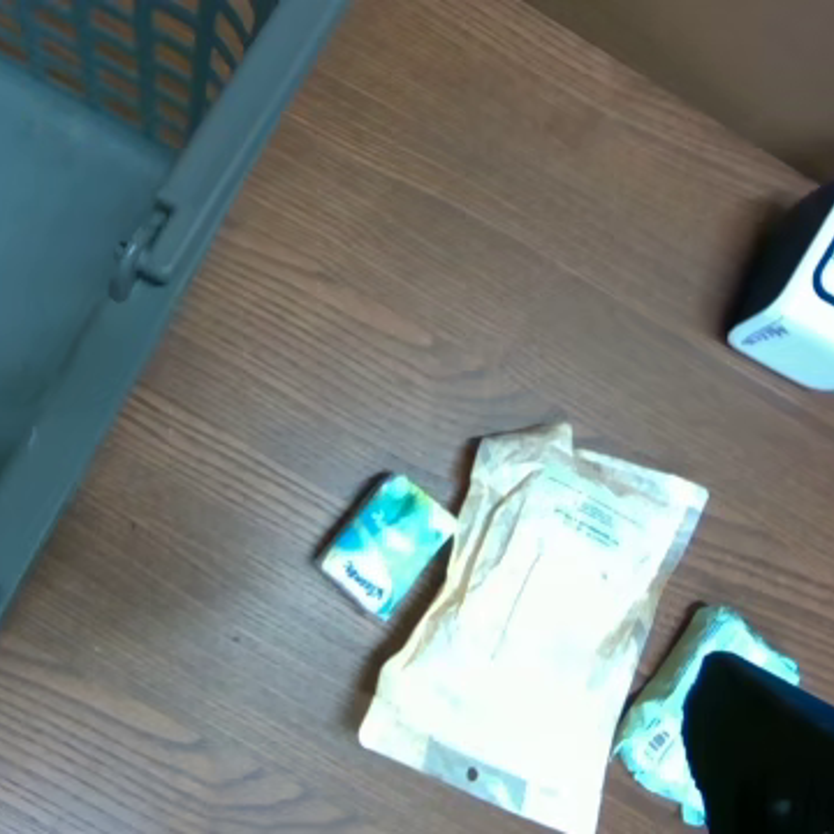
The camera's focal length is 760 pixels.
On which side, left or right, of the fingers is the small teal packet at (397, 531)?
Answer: right
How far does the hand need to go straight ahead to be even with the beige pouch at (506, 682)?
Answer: ~0.254 metres
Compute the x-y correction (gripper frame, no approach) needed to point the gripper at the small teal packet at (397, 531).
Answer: 0.045 metres right, then 0.180 metres down
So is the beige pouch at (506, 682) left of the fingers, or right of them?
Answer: right
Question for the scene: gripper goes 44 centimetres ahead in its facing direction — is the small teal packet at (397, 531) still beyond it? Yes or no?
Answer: no
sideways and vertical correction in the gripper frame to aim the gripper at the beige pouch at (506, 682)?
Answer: 0.108 metres right, then 0.257 metres down
